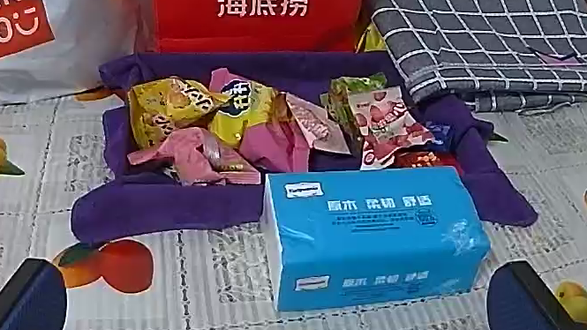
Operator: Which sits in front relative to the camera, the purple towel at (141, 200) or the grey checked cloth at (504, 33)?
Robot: The purple towel
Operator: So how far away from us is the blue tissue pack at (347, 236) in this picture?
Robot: 35.7 centimeters
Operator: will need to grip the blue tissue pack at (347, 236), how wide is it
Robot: 9.8 centimeters
